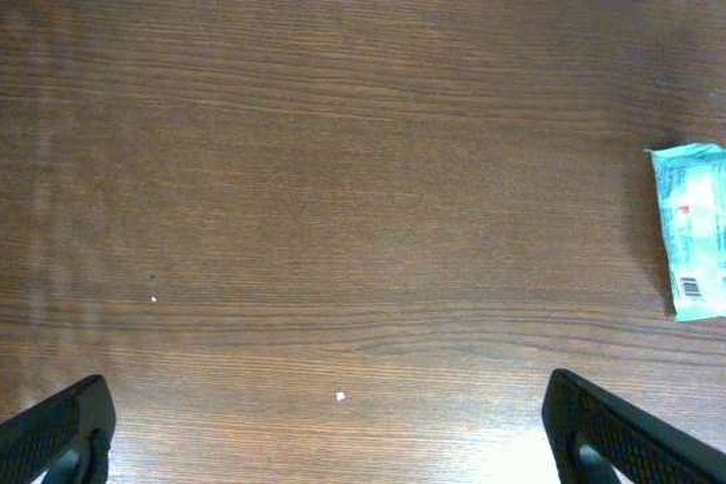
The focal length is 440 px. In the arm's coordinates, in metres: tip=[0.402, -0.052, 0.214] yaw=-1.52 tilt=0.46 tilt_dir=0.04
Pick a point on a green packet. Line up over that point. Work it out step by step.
Green packet: pixel (709, 175)
Where the gripper would land: (328, 290)
Error right in the image ≈ 0.258 m
Error up in the image ≈ 0.083 m
Image right, in the arm's axes = (cos(yaw), sin(yaw)) = (cos(-1.52), sin(-1.52)) = (0.051, -0.999)
Image up, in the arm's axes = (-sin(yaw), cos(yaw)) = (0.999, 0.051)
Move = error right * image right + error up * image up = 0.258 * (0.051, -0.999) + 0.083 * (0.999, 0.051) = (0.096, -0.254) m
Goal = tip + move = (0.402, -0.052) + (0.096, -0.254) = (0.498, -0.306) m
Distance to move = sqrt(0.096^2 + (-0.254)^2) = 0.272 m
Lined up already (within 0.02 m)? 0.272 >= 0.02, so no
